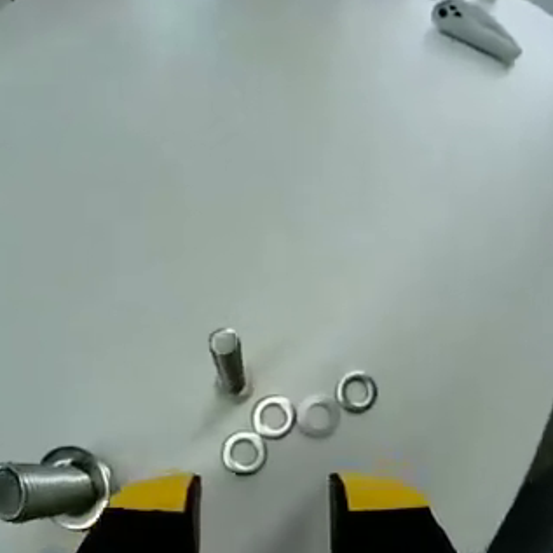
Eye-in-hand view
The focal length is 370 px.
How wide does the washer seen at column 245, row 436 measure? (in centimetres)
The washer seen at column 245, row 436 is roughly 2 centimeters across.
